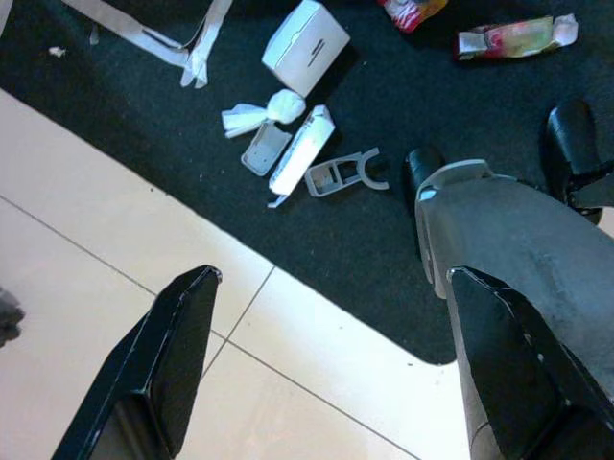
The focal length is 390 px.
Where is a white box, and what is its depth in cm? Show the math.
Location: (305, 40)
Endpoints: (279, 26), (330, 65)
Size in pixels = √((330 - 279)² + (65 - 26)²) = 64 px
Real size ≈ 8.9 cm
Distance from the camera = focal length · real size / size in pixels = 390 · 8.9 / 64 = 54.2 cm
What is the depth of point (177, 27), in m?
0.583
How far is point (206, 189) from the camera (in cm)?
64.1
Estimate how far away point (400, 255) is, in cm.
63.9
